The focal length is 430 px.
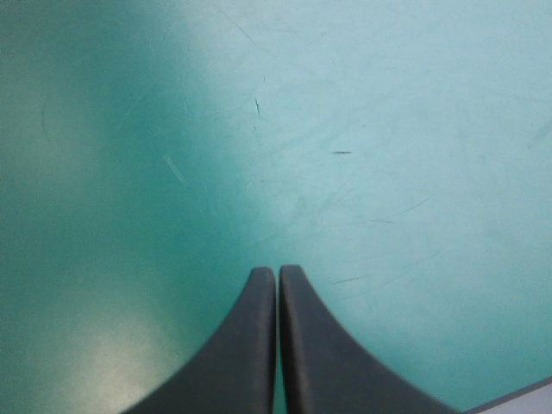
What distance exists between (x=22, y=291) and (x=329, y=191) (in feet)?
0.492

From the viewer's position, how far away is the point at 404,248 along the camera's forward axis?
19.7cm

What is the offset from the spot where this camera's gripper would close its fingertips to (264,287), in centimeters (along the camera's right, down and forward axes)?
(-0.4, -0.7, -1.9)

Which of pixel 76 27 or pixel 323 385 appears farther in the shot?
pixel 76 27

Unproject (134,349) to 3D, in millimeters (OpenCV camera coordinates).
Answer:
(-61, 73, 192)

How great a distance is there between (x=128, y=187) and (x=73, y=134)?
0.133ft

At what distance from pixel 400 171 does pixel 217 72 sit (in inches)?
4.14

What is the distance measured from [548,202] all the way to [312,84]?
0.124m

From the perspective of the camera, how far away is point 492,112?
21.2cm

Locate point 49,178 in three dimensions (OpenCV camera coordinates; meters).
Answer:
(-0.109, -0.003, 0.210)

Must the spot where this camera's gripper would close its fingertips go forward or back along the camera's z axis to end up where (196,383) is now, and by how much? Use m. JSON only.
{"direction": "back", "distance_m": 0.054}

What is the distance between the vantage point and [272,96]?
0.218m

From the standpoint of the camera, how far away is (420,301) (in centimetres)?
19.2

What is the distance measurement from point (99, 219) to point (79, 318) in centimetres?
4.6

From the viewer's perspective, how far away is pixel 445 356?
18.6cm

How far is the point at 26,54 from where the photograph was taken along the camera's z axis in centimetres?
22.7

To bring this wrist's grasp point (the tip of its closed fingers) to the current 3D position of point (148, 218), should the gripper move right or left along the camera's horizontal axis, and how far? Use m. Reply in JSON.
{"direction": "left", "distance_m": 0.061}

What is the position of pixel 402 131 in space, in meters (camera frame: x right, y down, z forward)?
(0.064, -0.027, 0.211)

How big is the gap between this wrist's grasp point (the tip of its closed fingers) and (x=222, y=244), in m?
0.084

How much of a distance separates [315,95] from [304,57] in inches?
0.87

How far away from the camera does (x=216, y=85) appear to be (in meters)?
0.221

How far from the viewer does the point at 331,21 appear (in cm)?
22.7

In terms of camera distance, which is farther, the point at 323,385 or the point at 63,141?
the point at 63,141

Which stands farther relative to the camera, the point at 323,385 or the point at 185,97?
the point at 185,97

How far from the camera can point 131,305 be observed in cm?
19.5
